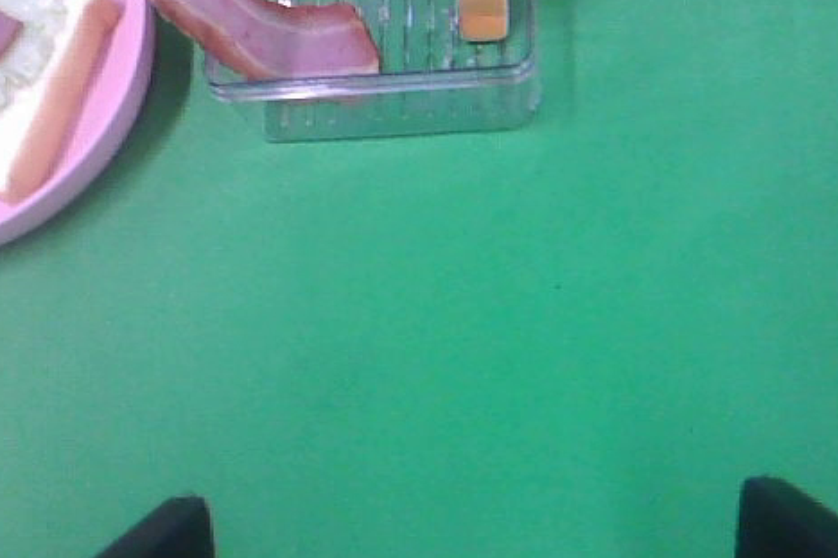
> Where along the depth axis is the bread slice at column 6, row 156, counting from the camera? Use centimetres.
The camera is 38.8 centimetres from the bread slice at column 6, row 156.
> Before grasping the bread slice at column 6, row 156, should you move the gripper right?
Nope.
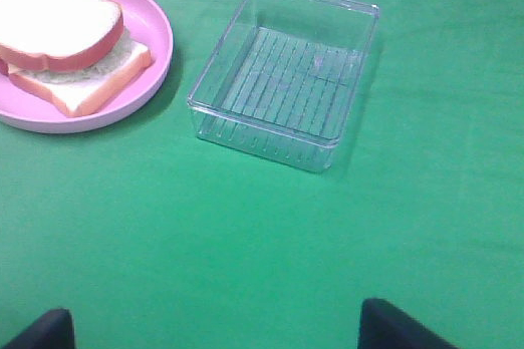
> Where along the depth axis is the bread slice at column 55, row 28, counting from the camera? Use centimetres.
The camera is 46.2 centimetres from the bread slice at column 55, row 28.
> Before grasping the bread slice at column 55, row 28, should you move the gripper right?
Nope.
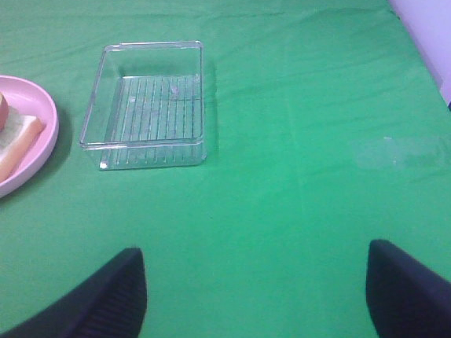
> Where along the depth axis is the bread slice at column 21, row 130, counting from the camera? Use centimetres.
The camera is 46.4 centimetres from the bread slice at column 21, row 130.
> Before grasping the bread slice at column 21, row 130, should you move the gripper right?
Nope.
